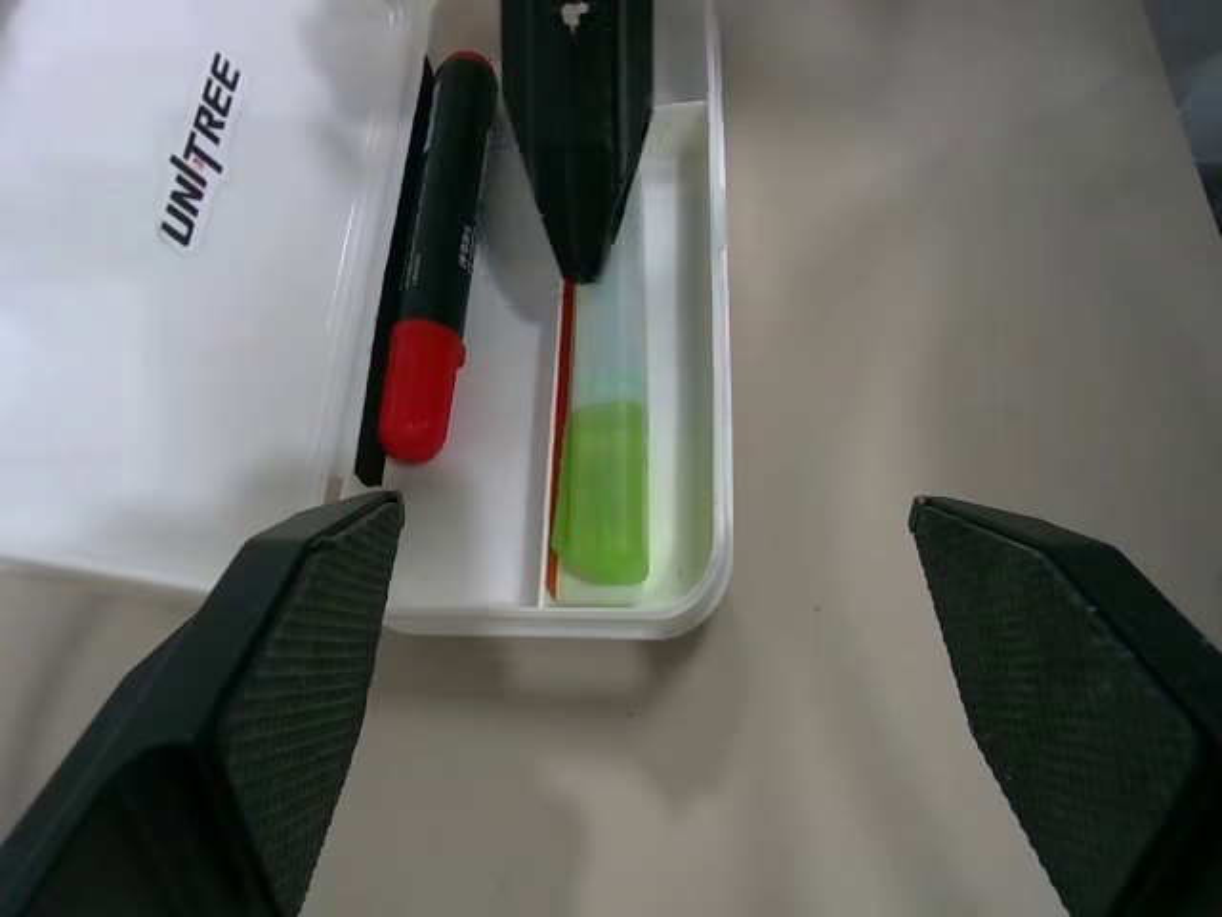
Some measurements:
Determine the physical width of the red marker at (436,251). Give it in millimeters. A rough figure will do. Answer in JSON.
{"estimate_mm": 14}
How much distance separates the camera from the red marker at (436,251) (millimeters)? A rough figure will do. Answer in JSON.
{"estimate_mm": 165}
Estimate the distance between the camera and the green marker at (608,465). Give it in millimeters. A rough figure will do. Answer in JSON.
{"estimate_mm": 150}
